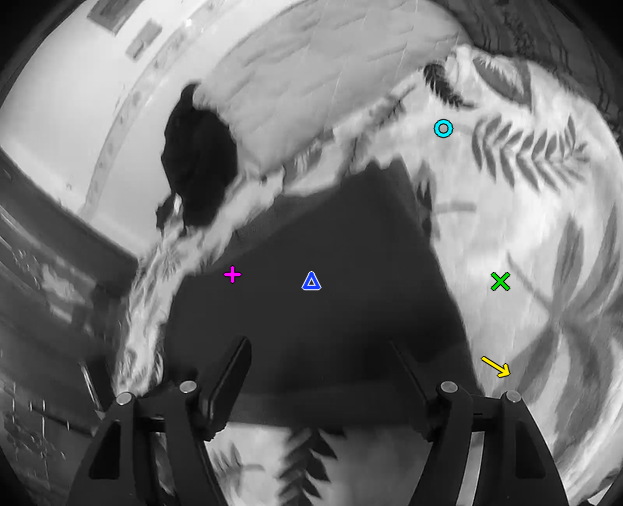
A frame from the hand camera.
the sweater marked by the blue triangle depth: 0.21 metres
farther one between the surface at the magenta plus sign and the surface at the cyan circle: the surface at the magenta plus sign
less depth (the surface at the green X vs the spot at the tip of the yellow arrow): the spot at the tip of the yellow arrow
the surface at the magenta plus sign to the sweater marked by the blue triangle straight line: 0.15 metres
